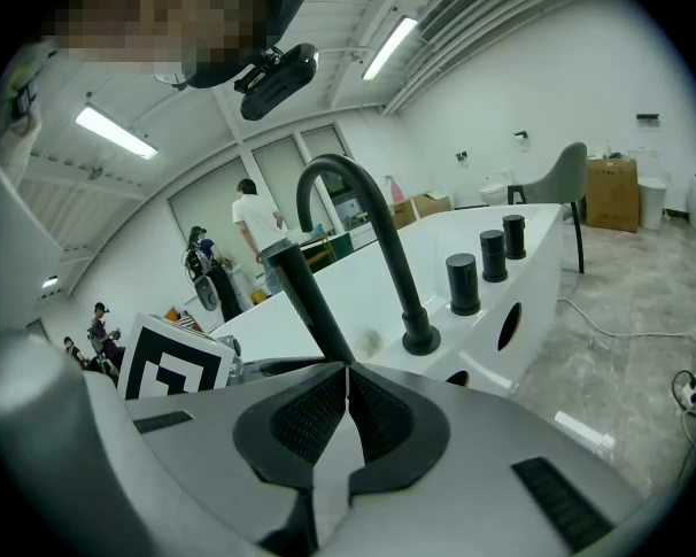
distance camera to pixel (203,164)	82 inches
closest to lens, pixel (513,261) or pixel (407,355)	pixel (407,355)
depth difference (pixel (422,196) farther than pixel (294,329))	54 inches
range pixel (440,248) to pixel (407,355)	36 inches
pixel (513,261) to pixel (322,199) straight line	119 inches
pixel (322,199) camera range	113 inches
